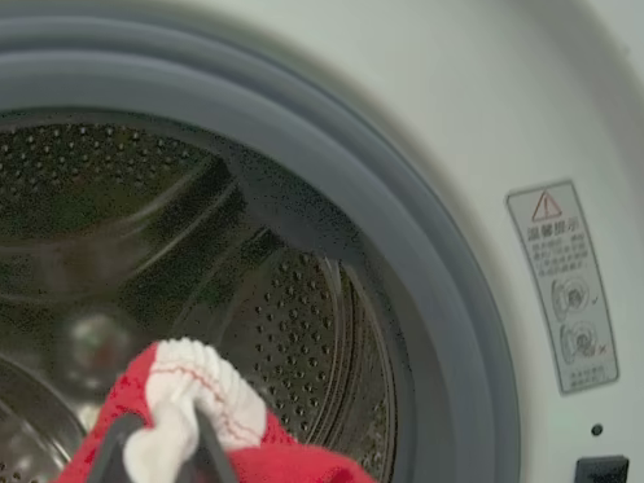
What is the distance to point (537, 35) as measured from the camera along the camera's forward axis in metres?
0.233

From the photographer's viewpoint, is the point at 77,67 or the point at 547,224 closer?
the point at 77,67

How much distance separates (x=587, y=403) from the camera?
0.850ft

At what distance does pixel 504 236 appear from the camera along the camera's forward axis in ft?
0.795

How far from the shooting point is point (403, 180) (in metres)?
0.224

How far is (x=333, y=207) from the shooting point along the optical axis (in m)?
0.246

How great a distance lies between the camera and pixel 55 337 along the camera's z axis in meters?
0.493

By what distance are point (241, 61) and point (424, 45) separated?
0.200ft

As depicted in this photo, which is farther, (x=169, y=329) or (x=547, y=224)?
(x=169, y=329)

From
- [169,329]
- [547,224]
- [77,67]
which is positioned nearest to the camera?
[77,67]

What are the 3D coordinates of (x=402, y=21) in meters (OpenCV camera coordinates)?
(0.024, -0.069, 0.219)

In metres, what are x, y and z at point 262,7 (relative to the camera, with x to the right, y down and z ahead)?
(-0.019, -0.071, 0.202)

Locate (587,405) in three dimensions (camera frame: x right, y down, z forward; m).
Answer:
(0.099, 0.063, 0.259)

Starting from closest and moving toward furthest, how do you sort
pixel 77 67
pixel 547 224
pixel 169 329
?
pixel 77 67 → pixel 547 224 → pixel 169 329

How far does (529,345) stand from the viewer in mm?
250

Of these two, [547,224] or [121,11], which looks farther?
[547,224]

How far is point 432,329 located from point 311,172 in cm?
7.3

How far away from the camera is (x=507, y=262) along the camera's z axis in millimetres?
244

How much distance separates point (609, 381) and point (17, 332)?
42.1cm

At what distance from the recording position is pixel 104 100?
18.7 centimetres

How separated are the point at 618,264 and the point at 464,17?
106mm

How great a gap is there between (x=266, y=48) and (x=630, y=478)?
0.706 ft

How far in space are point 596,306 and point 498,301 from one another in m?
0.038
